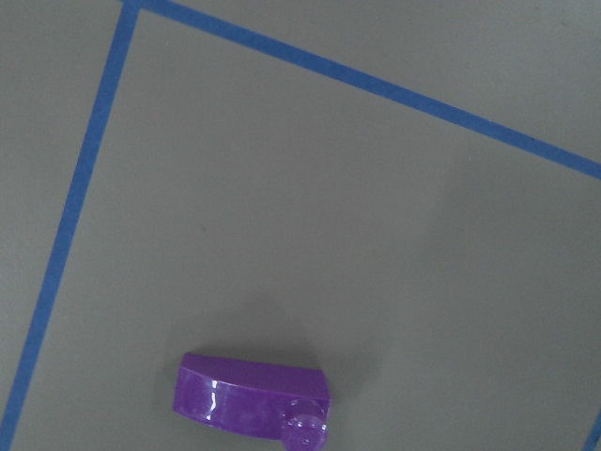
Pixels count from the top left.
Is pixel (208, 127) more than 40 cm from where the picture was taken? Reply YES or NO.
NO
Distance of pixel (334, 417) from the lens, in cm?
about 29.9 cm
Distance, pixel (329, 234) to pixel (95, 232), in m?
about 0.144 m
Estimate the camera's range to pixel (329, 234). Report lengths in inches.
about 11.0 in
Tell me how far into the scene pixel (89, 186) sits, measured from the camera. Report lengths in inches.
about 10.3 in
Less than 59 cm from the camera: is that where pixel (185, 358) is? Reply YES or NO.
YES
